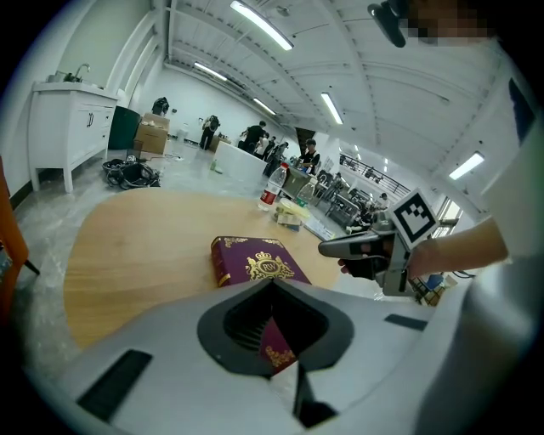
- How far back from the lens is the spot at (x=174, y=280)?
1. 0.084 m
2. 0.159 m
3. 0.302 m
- 2
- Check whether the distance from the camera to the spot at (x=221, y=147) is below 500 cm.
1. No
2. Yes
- 2
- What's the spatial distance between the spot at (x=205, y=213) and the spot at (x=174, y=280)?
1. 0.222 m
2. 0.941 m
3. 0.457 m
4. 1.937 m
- 1
